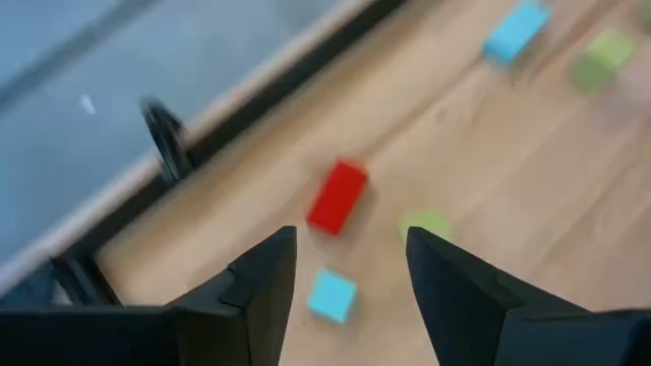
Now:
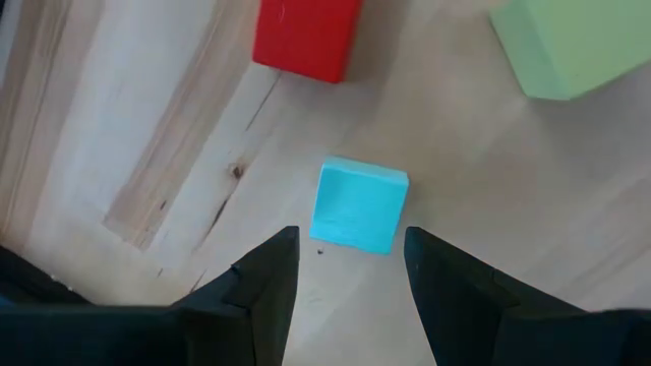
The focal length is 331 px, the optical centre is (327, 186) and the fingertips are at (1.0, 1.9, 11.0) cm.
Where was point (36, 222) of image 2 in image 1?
[142, 279]
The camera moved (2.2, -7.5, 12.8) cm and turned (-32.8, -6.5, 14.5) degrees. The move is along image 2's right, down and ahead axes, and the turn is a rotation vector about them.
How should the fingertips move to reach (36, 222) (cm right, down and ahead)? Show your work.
In image 1: (142, 279)
Lens distortion: small
Corrected for the turn = (142, 279) rotated by (32.8, 6.5, -14.5) degrees = (196, 123)
Parallax in x = 196 - 36 = 160 px
Pixels from centre = 196 - 327 = -131 px
Depth = (focal length · move right - pixels from centre · move ahead) / parallax = (331 · 2.2 - (-131) · 12.8) / 160 = (728.2 - (-1676.8)) / 160 = 2405 / 160 = 15.0 cm
Right of the camera ≈ -13.4 cm
Down from the camera ≈ 1.7 cm
From the fingertips = (right, down, depth) - fingertips = (-13.4, 1.7, 15.0) - (1.0, 1.9, 11.0) = (-14.4, -0.2, 4.0) cm
Would closing now pinch that exact spot? no
